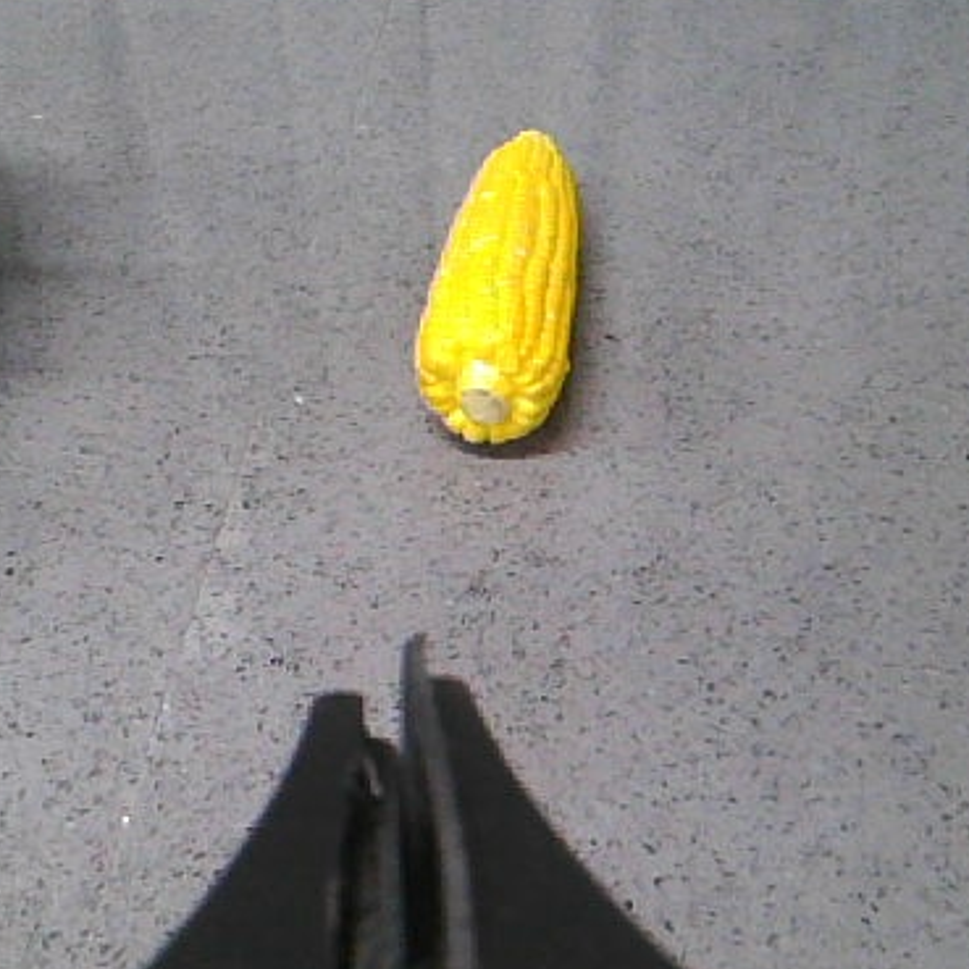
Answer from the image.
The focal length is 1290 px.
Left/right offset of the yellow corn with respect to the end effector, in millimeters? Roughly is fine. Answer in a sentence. The horizontal offset in the image from the tool tip to the yellow corn is 33 mm to the right.
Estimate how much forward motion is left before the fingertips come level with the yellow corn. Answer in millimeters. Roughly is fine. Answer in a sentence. Moving straight along its axis, the tool tip reaches the level of the yellow corn after 293 mm.
